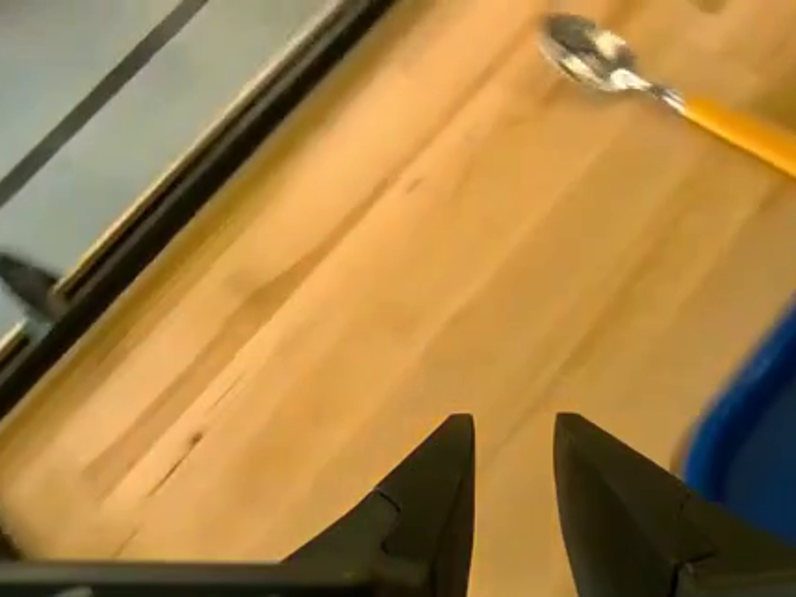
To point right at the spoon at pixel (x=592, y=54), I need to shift 0.064 m to the right and 0.093 m up.
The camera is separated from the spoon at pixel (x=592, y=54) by 0.356 m.
